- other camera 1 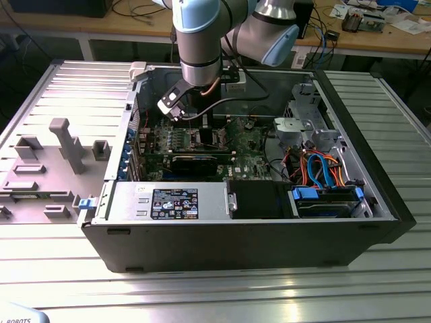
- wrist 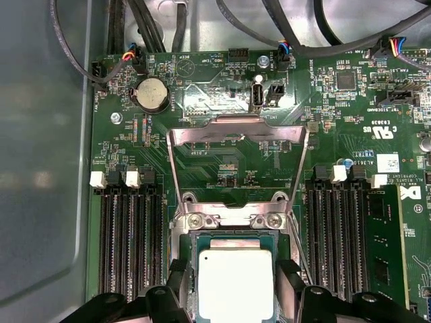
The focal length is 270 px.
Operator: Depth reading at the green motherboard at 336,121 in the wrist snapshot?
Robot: Depth: 165 mm.
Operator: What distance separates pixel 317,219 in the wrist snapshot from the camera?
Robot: Somewhere near 157 mm.
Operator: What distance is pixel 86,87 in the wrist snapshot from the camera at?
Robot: Depth: 167 mm.
